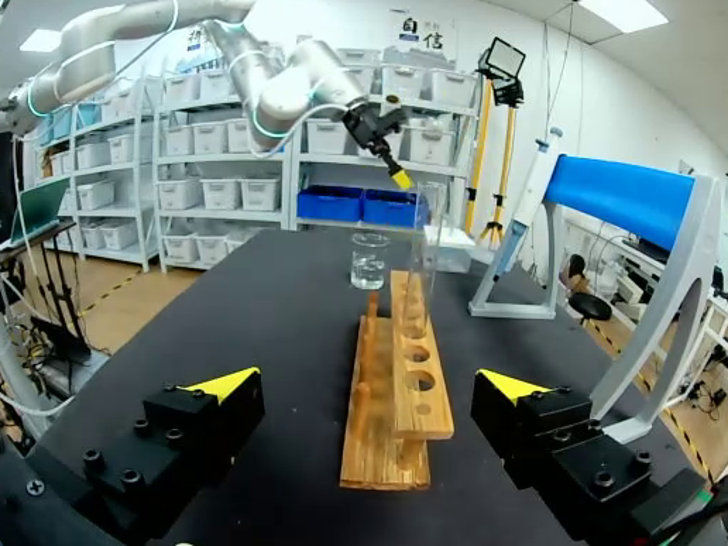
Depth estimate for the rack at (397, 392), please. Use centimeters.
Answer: 17.9
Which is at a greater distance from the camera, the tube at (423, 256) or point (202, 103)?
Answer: point (202, 103)
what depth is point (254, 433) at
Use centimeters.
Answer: 22.2
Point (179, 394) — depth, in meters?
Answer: 0.067
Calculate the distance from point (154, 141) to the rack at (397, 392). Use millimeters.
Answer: 2525
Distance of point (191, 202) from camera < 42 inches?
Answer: no
